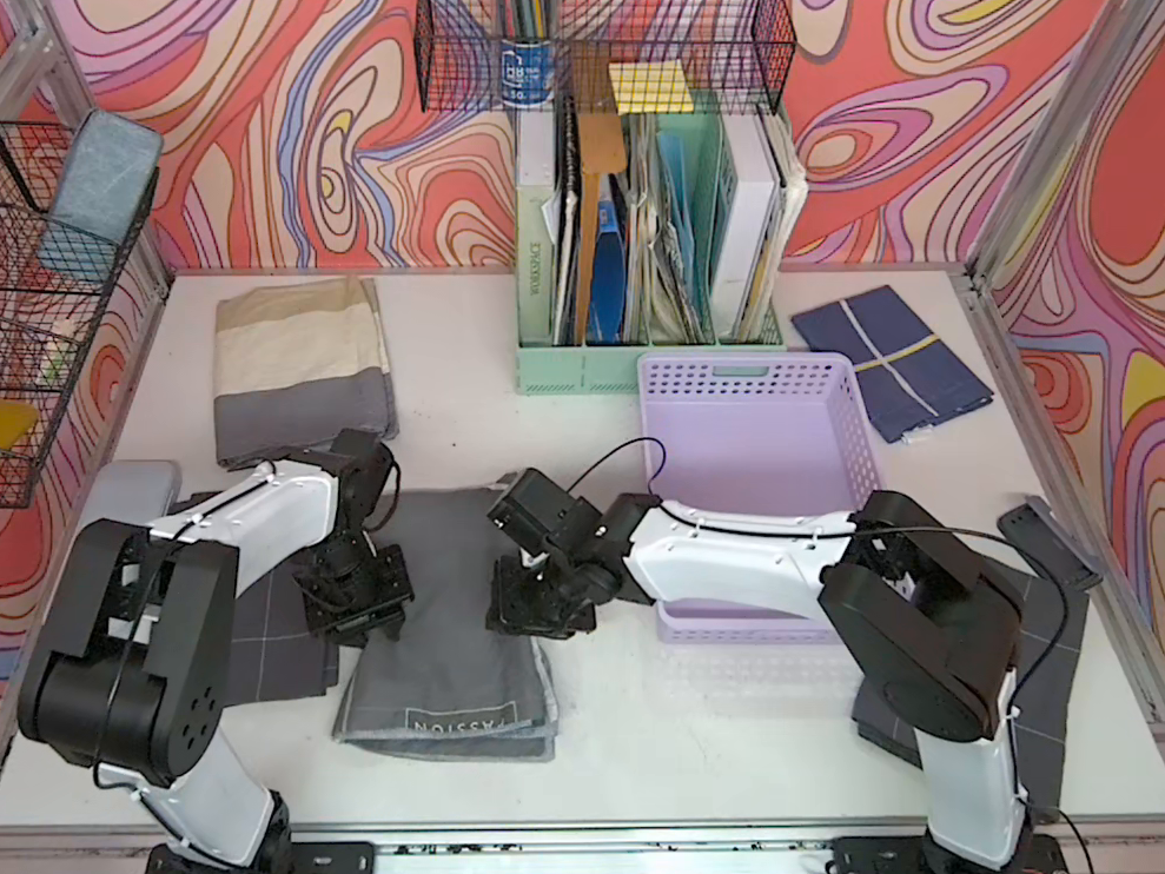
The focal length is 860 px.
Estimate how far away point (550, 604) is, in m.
0.782
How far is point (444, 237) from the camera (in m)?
1.224
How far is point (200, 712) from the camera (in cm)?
48.8
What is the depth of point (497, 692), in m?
0.849
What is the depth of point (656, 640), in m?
0.896
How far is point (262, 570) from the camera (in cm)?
58.2
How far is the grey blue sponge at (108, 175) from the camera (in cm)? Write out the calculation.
True span ≈ 11.5 cm
Edge pixels: (88, 232), (127, 118)
Span in the image = √((127 - 88)² + (232 - 118)²) = 120 px
Depth = focal length × true span / span in the image = 860 × 11.5 / 120 = 82.4 cm
